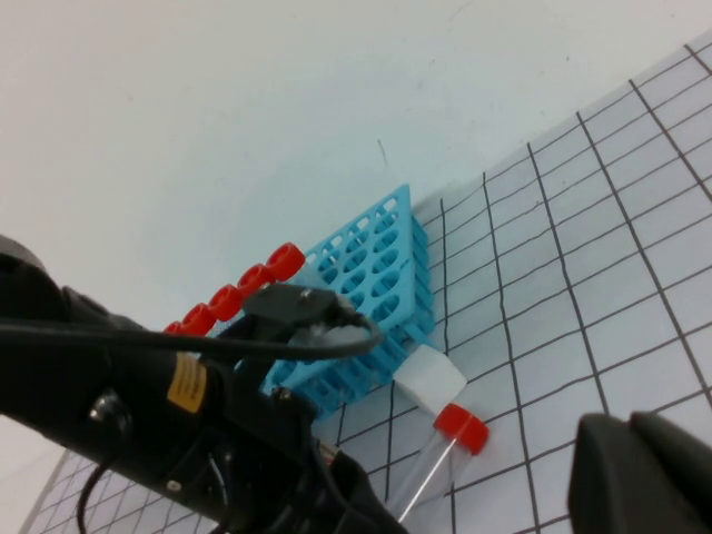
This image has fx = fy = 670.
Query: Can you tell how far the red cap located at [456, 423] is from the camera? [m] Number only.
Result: 0.370
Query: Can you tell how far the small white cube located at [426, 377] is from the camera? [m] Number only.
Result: 0.402
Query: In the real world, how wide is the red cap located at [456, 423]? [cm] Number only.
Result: 1.7
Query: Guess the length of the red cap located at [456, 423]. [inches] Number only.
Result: 1.1
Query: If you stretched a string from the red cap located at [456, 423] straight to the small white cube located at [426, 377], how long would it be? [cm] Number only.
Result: 4.0
